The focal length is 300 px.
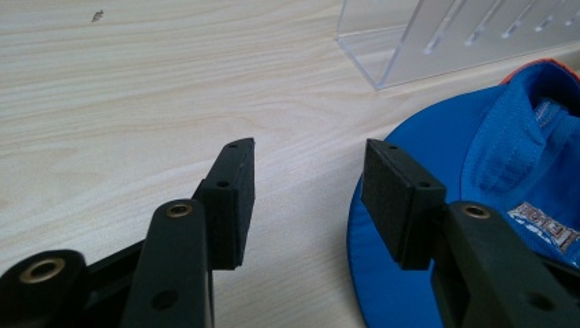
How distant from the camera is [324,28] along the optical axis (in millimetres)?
249

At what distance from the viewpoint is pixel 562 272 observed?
6.3 centimetres

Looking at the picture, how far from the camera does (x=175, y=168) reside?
160 millimetres

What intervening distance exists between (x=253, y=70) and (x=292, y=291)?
14.8 cm

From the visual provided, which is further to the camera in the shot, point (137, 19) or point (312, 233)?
point (137, 19)

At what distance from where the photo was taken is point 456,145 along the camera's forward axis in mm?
160

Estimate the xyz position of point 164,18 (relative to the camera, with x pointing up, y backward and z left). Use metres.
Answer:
(0.113, -0.229, 0.097)

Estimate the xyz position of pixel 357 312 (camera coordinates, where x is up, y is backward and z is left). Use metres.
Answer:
(-0.067, -0.133, -0.030)

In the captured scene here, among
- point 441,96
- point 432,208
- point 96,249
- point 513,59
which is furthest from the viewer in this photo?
point 513,59

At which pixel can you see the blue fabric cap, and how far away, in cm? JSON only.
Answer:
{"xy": [508, 149], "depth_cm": 15.9}

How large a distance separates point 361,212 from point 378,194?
4.9cm

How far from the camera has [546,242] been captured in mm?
153

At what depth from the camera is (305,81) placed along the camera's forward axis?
210mm

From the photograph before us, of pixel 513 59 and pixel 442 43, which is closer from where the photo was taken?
pixel 442 43

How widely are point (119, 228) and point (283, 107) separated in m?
0.116

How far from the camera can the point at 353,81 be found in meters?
0.217

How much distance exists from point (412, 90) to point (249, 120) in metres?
0.124

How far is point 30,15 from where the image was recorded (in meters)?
0.211
